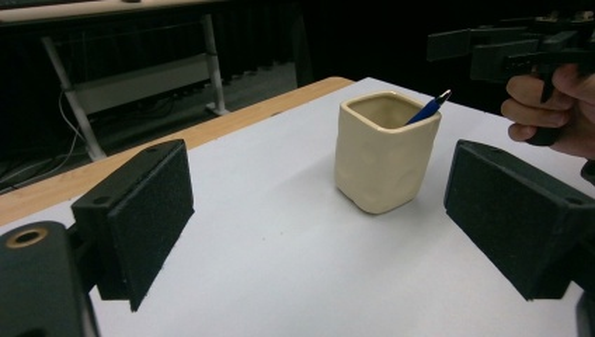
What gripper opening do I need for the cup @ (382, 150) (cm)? ~9.6 centimeters
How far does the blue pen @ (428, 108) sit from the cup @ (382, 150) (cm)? ~6.8 centimeters
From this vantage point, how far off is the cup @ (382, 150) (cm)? ~28.2 centimeters
